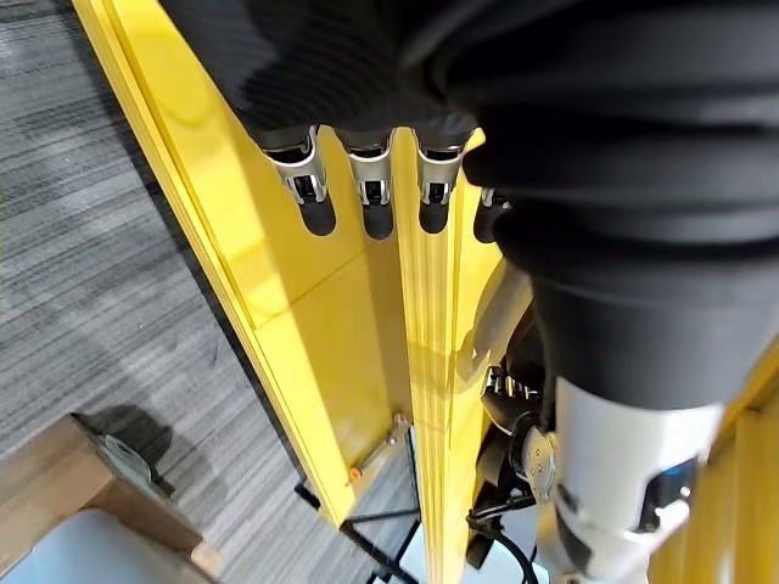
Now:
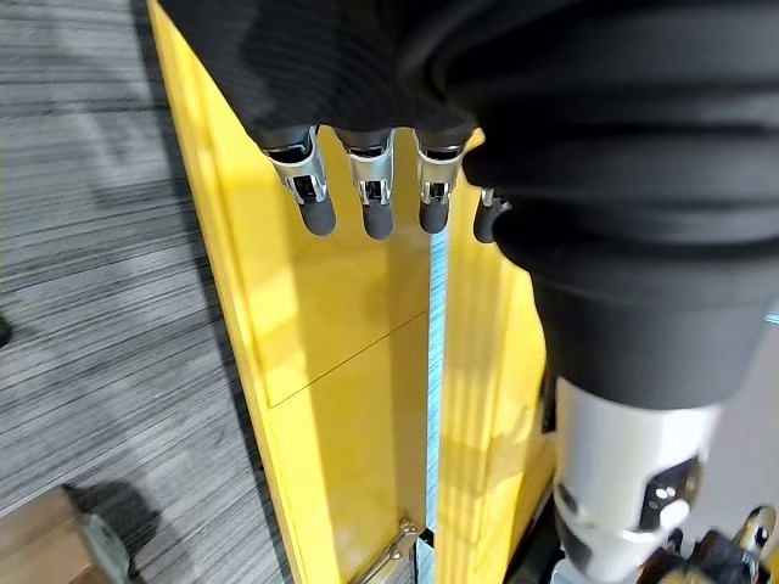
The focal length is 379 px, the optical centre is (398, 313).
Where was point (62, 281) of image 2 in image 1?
[13, 222]
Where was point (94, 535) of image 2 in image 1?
[112, 452]
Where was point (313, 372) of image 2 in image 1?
[292, 293]
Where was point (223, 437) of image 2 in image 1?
[217, 358]
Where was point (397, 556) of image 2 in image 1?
[392, 442]
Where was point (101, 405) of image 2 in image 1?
[89, 339]
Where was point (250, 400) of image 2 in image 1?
[234, 324]
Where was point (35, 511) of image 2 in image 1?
[51, 439]
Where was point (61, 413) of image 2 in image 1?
[51, 351]
